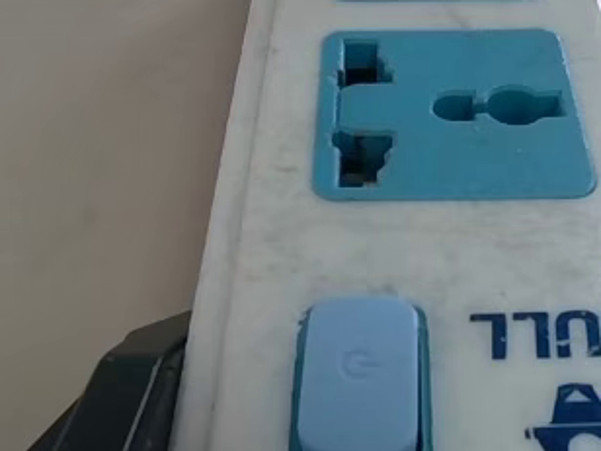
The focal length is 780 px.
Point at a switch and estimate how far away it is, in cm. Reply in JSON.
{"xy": [360, 352], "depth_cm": 7.1}
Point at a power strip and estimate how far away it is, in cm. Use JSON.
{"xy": [473, 448], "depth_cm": 6.8}
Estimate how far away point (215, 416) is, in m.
0.070
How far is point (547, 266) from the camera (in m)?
0.080
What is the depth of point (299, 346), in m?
0.073
